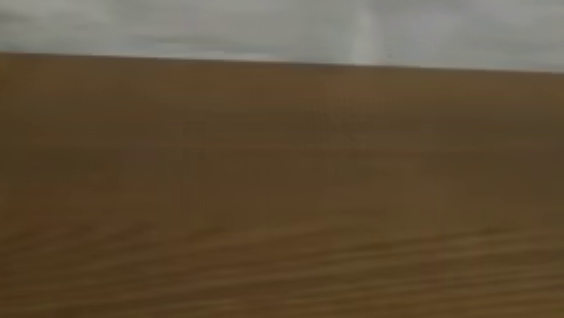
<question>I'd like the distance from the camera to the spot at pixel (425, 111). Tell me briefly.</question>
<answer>The spot at pixel (425, 111) is at a depth of 61.8 cm.</answer>
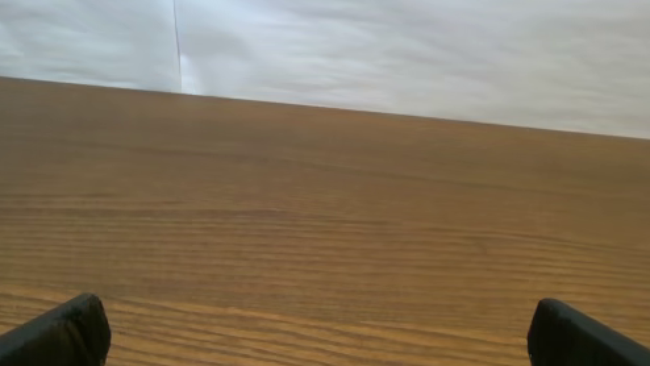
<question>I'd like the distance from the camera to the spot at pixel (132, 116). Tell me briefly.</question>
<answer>The spot at pixel (132, 116) is at a depth of 55.4 cm.</answer>
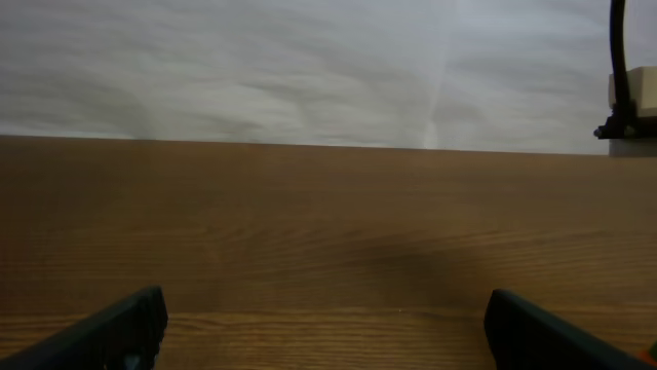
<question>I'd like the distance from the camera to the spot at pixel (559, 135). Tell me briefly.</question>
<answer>The spot at pixel (559, 135) is at a depth of 66.8 cm.</answer>
